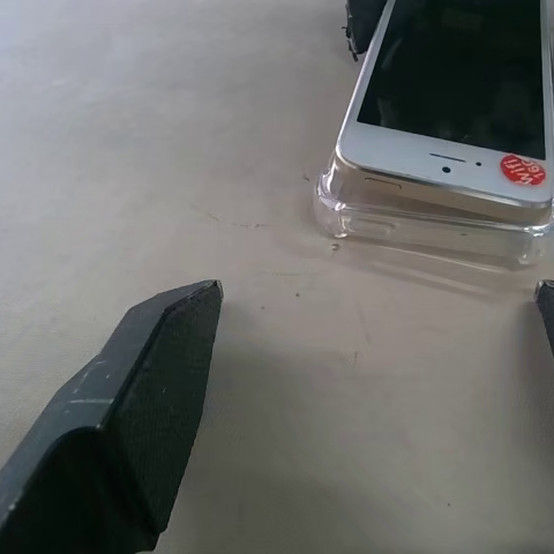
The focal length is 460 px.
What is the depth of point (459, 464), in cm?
8.8
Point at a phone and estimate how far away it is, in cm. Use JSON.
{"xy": [450, 126], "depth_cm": 11.8}
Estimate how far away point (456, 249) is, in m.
0.116
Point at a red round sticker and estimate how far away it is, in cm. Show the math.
Pixel: (523, 172)
Opposite edges: (500, 164), (545, 178)
Size in the image = sqrt((545 - 500)^2 + (178 - 164)^2) = 47 px
Real size: about 1.1 cm
Distance from the camera = focal length * real size / size in the image = 460 * 1.1 / 47 = 10.8 cm
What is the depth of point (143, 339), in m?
0.067
